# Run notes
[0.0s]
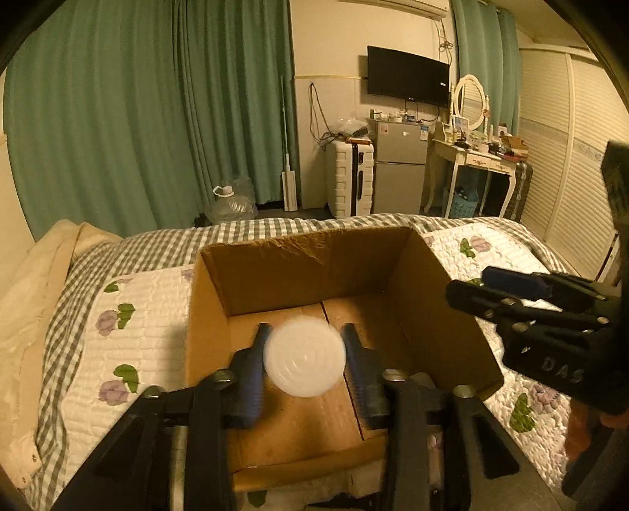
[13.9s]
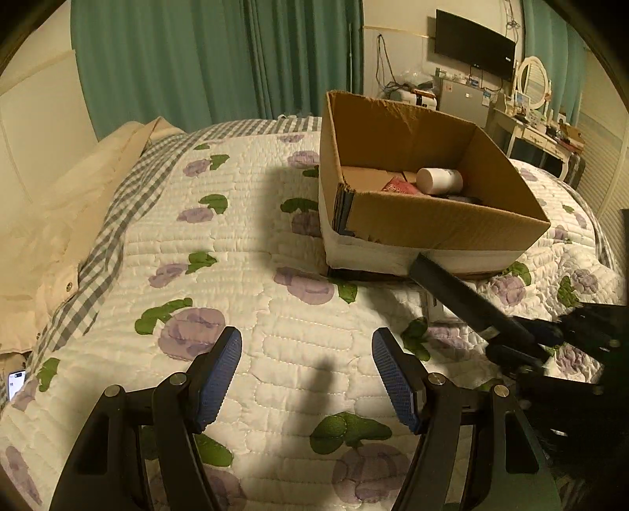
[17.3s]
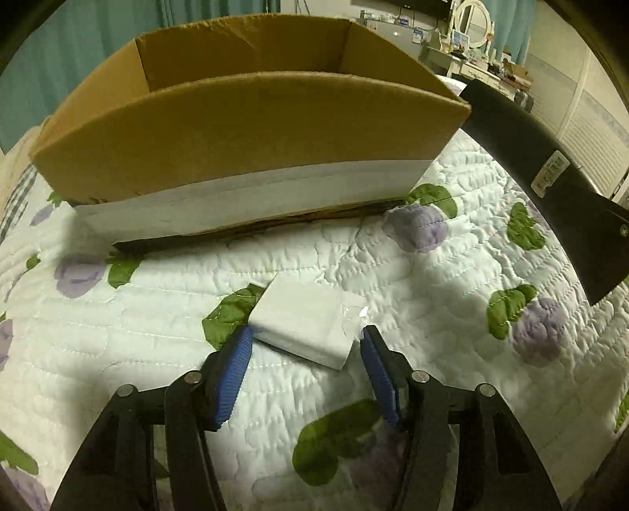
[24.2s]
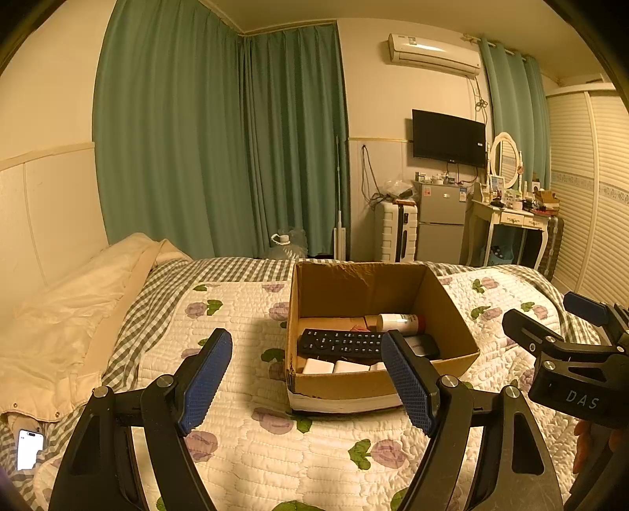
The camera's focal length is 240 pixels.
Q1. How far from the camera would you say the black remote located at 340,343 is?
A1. 0.322 meters

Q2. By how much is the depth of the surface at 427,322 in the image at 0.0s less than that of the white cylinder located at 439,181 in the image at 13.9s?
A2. 0.034 meters

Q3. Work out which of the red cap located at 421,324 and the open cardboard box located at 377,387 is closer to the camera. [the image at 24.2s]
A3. The open cardboard box

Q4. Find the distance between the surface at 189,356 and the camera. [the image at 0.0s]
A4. 0.130 meters

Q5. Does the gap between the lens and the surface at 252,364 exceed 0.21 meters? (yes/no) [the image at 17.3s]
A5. No

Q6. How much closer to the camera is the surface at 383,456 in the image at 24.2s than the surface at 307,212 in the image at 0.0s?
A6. 2.043 meters

